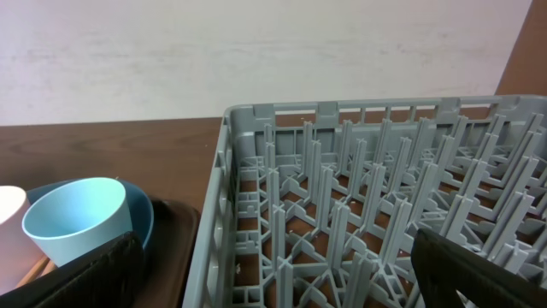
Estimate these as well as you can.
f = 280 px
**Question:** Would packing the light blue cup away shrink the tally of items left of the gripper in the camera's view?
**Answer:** Yes

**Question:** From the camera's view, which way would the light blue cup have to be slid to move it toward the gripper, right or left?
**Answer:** Right

